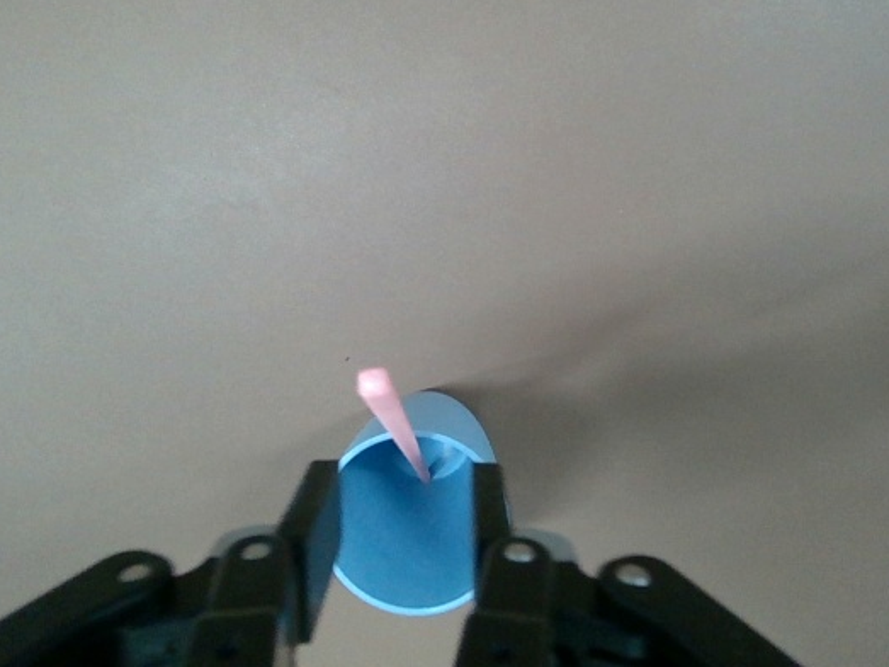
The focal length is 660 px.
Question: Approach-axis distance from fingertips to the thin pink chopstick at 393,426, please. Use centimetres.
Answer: 6.3 cm

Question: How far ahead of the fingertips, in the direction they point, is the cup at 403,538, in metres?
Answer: 0.139 m

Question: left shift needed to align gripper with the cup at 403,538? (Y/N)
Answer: Y

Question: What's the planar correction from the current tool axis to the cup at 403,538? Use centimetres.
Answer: left: 1.1 cm, down: 8.9 cm

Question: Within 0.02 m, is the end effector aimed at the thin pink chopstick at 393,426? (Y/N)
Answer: Y

